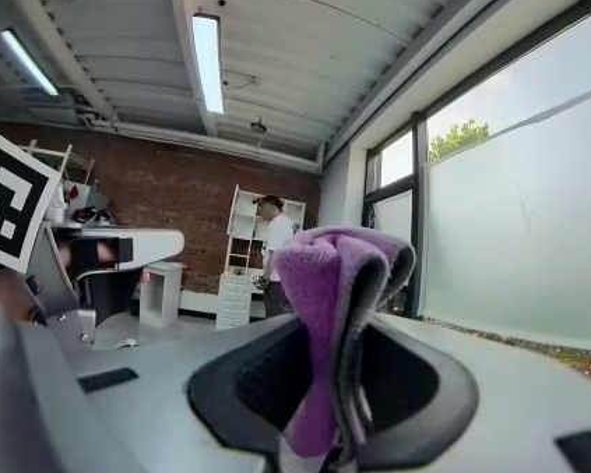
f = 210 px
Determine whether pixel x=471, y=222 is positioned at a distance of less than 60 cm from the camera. No.
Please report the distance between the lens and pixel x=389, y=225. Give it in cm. 205.8 cm.
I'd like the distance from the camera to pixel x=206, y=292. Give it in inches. 122.5 in.
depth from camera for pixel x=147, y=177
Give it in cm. 291.0 cm.
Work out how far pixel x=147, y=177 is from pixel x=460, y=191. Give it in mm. 3896 mm.
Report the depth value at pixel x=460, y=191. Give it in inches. 46.0 in.
